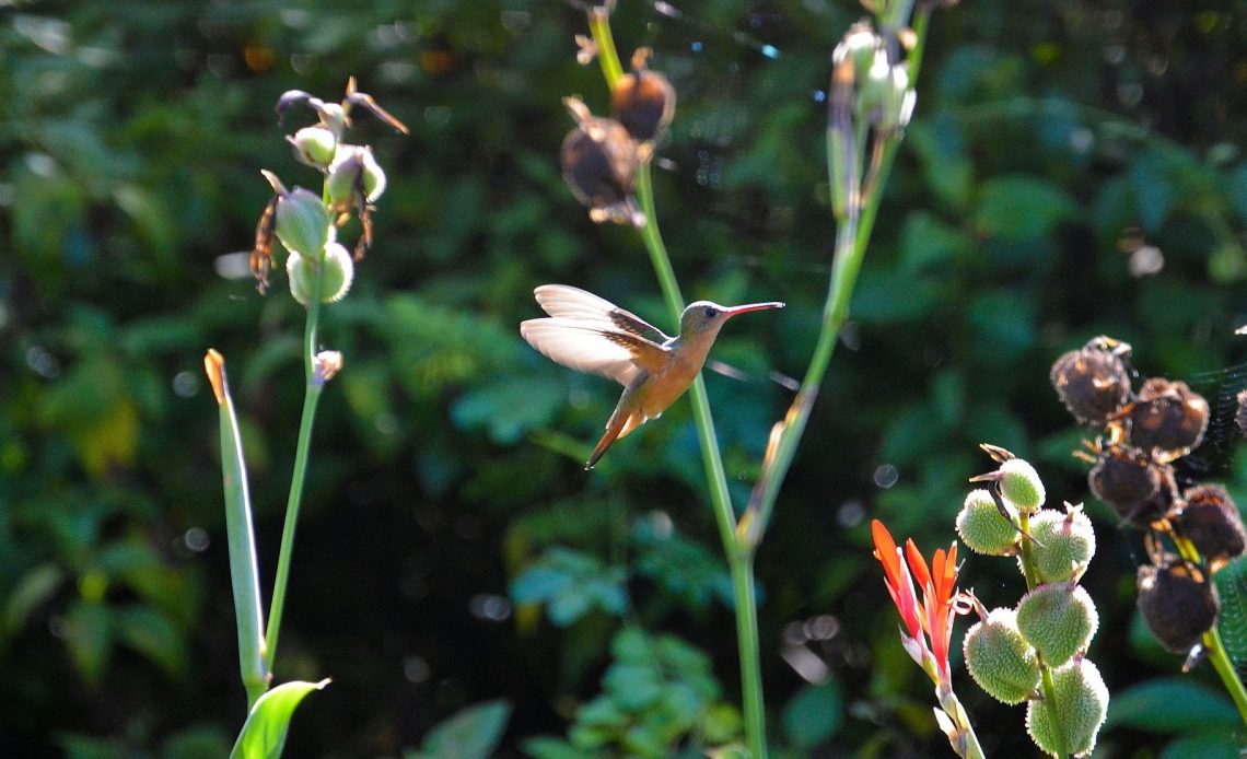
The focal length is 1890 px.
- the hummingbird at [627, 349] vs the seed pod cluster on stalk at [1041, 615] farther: hummingbird
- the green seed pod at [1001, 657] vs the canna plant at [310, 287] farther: canna plant
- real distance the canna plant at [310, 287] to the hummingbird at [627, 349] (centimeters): 14
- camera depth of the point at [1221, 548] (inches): 20
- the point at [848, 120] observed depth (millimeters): 814
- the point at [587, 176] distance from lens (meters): 0.84
